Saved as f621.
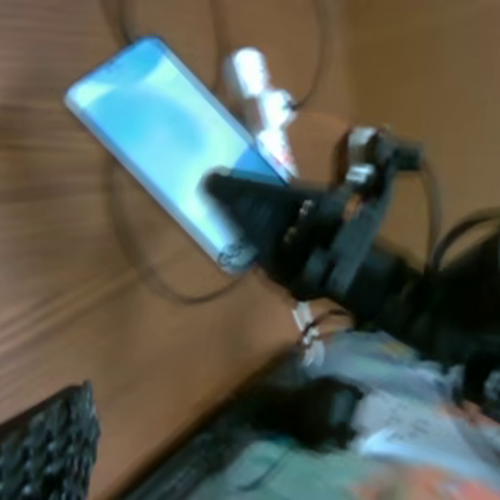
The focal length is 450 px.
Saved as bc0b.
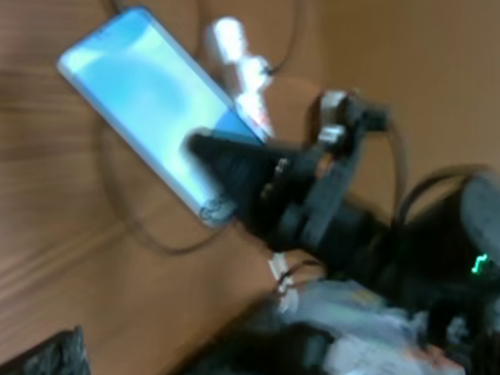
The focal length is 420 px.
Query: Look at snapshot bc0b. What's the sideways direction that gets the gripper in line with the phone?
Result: left
